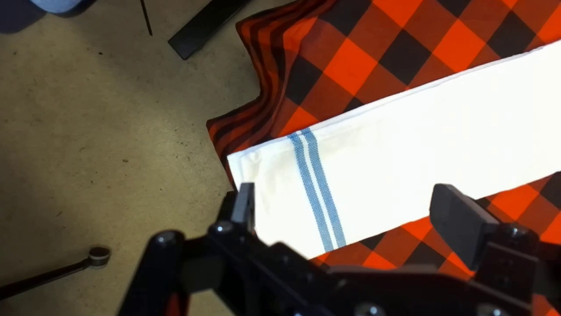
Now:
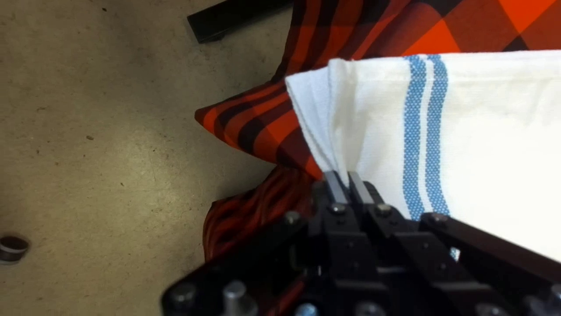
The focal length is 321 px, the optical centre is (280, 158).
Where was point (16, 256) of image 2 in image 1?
[104, 261]
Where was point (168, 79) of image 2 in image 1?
[170, 95]
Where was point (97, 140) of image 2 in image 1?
[131, 161]
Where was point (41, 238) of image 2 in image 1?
[117, 243]
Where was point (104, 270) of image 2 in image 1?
hidden
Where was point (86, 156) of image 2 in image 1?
[127, 175]
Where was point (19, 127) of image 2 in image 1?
[72, 167]
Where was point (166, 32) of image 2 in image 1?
[155, 57]
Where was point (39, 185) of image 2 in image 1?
[102, 206]
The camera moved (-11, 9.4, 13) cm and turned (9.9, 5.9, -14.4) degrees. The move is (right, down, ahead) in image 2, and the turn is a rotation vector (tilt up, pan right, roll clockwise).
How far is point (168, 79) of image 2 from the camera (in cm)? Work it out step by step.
In image 1: (170, 95)
Lens distortion: small
Without the rotation = (170, 95) rotated by (-9.9, -5.9, 14.4) degrees = (148, 120)
Shift in y = 120 - 79 = 41 px
Pixels from centre = 120 - 158 = -38 px
Depth = (focal length * move down - pixels from centre * move ahead) / shift = (321 * 9.4 - (-38) * 13) / 41 = (3017.4 - (-494)) / 41 = 3511.4 / 41 = 85.6 cm
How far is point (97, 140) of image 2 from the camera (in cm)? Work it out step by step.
In image 1: (131, 161)
Lens distortion: small
Without the rotation = (131, 161) rotated by (-9.9, -5.9, 14.4) degrees = (85, 174)
Shift in y = 174 - 140 = 34 px
Pixels from centre = 174 - 158 = 16 px
Depth = (focal length * move down - pixels from centre * move ahead) / shift = (321 * 9.4 - 16 * 13) / 34 = (3017.4 - 208) / 34 = 2809.4 / 34 = 82.6 cm
